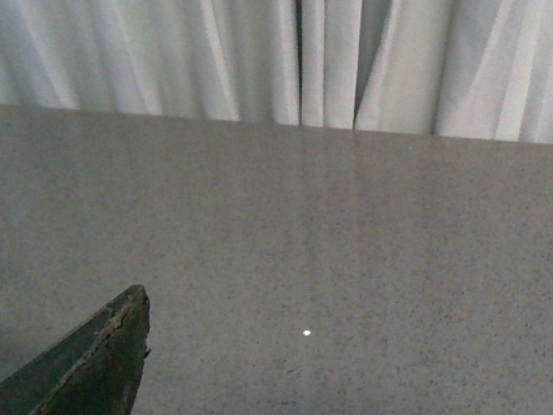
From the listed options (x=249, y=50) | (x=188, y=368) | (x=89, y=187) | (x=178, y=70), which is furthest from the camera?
(x=178, y=70)

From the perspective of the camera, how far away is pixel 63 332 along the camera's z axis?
0.425 metres

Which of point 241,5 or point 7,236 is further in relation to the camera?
point 241,5

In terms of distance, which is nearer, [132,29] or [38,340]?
[38,340]

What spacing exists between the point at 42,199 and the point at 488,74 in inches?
20.30

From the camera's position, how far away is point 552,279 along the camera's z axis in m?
0.419

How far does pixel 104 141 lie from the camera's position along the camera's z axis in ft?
2.306

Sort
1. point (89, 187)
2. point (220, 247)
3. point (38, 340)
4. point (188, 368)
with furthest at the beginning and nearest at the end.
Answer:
point (89, 187) > point (220, 247) > point (38, 340) > point (188, 368)

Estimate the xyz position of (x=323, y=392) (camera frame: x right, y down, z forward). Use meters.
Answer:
(0.032, 0.125, 0.355)

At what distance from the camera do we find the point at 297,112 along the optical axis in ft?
2.266

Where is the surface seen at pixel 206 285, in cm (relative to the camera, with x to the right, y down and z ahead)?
(-5.9, 6.7, 45.4)

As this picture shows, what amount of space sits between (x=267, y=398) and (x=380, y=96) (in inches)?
16.09

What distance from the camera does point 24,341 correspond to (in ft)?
1.382

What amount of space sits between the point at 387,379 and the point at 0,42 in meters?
0.737

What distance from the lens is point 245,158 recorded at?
0.639 metres

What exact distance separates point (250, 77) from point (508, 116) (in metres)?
0.332

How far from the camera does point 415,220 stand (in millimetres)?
503

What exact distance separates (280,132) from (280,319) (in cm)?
33.4

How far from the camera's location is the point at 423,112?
2.119 ft

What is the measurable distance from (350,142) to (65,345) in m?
0.590

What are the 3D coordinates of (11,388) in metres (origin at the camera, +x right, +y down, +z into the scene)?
(-0.036, 0.025, 0.074)

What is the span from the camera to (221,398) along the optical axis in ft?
1.179
